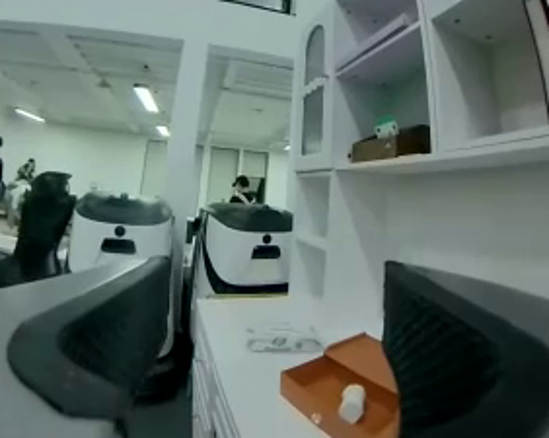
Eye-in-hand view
| greater camera distance (the point at [92, 65], the point at [472, 180]) | the point at [92, 65] |
| greater camera distance (the point at [236, 141], the point at [67, 12]) | the point at [236, 141] |
| greater camera distance (the point at [189, 133], the point at [207, 329]) | the point at [189, 133] |
| the point at [57, 137] camera depth | 4.80 m |
